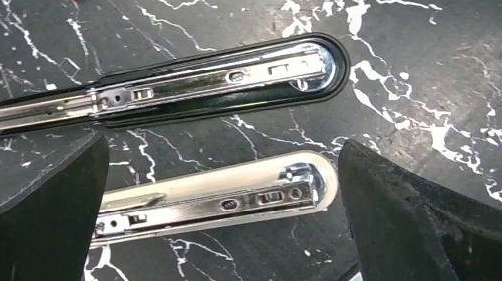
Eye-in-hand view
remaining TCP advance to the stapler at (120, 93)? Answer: I'd say 77 millimeters.
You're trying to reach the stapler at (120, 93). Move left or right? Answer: My answer: left.
